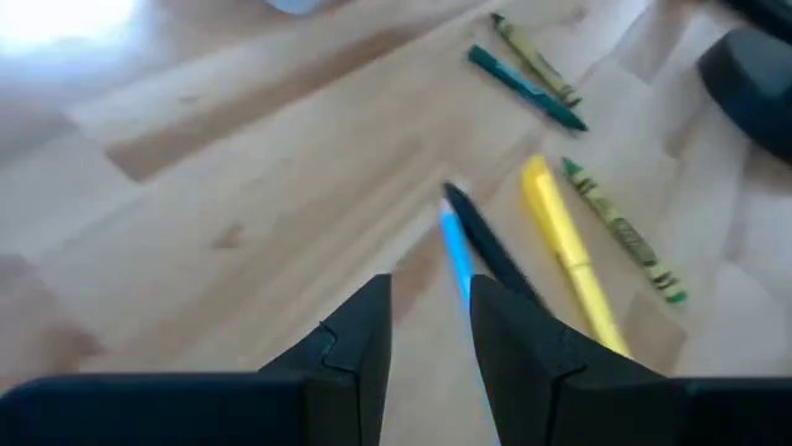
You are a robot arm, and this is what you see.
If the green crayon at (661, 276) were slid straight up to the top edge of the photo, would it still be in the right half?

yes

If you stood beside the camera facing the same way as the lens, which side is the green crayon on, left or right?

right

